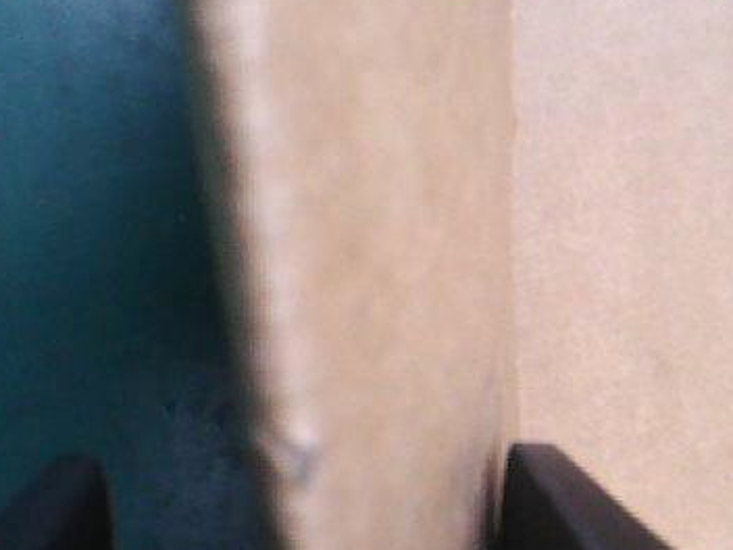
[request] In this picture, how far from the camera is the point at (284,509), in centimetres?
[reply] About 7.4 cm
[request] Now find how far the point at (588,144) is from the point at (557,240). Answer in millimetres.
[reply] About 18 mm
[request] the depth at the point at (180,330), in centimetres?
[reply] About 18.2 cm
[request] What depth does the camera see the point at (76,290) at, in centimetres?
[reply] About 17.7 cm
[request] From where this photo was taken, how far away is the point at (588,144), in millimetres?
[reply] About 183 mm
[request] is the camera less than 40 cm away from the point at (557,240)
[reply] Yes
